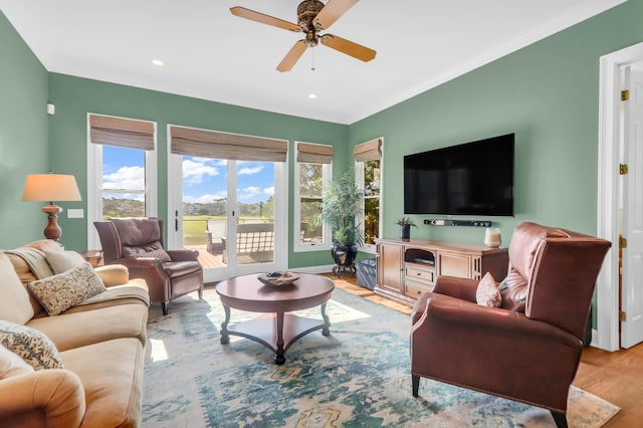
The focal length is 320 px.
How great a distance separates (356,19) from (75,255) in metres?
3.05

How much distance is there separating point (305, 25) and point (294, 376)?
2.50 meters

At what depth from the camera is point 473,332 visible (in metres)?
1.67

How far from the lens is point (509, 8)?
264 cm

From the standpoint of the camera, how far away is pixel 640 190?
103 inches

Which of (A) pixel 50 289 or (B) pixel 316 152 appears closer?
(A) pixel 50 289

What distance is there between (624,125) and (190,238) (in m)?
4.87

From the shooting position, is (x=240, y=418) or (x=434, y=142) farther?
(x=434, y=142)

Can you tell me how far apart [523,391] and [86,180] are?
4686mm

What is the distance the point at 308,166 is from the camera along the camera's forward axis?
18.4 feet

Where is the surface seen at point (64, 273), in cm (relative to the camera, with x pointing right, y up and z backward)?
(-173, -40, -217)

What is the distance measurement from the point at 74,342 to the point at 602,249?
8.47 feet

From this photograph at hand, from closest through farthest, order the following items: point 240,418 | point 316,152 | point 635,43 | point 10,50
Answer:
point 240,418, point 635,43, point 10,50, point 316,152

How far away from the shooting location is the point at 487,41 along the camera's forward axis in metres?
3.17

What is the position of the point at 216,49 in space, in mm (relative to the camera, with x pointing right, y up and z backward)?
(-1087, 1701, -3330)

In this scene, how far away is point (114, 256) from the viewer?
3336 millimetres

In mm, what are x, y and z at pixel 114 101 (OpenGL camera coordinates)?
(-2611, 1410, -4047)

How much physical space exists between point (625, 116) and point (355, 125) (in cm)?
376

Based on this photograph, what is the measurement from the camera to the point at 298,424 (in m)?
1.67

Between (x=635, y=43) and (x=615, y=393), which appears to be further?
(x=635, y=43)

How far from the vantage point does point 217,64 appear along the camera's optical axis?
3672mm

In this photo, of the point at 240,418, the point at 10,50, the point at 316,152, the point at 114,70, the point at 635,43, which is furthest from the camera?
the point at 316,152

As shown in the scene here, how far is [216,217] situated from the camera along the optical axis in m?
4.84
